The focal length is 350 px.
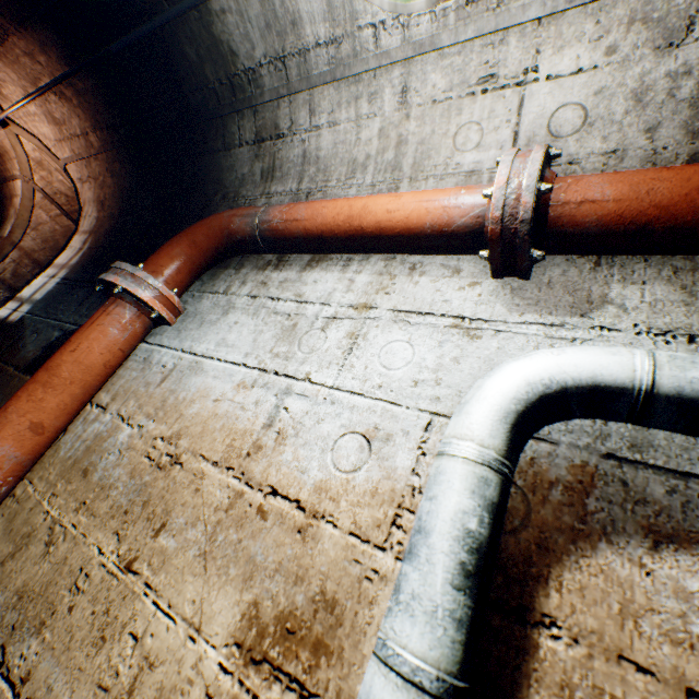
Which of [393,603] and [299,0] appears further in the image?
[299,0]

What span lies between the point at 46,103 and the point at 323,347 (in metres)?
3.50

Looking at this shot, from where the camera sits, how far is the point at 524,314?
1.00 metres

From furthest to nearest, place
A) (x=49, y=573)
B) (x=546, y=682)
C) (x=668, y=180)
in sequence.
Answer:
(x=49, y=573), (x=668, y=180), (x=546, y=682)

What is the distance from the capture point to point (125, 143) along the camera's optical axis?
103 inches

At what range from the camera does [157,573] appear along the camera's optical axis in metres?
0.91

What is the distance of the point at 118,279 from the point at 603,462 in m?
1.77

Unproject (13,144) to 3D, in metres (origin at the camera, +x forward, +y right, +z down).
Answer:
(3.49, -3.35, -2.05)

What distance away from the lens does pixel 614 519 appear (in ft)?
2.15

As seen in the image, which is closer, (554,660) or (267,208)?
(554,660)

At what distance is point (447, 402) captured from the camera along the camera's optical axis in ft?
3.01

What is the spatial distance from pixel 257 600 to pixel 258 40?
2.34 m

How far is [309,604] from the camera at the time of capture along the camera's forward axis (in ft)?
2.46

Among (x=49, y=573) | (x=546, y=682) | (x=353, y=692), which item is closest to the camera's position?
(x=546, y=682)

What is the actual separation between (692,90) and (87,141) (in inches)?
149

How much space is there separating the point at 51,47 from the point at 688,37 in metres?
3.44

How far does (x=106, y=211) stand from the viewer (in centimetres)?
288

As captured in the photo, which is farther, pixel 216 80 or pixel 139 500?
pixel 216 80

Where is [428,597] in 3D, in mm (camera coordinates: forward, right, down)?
(541, 122, 384)

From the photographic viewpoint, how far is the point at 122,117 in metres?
2.53

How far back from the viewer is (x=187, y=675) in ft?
2.46

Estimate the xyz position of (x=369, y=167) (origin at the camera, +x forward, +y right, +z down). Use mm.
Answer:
(1609, 93, -837)

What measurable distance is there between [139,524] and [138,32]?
98.4 inches
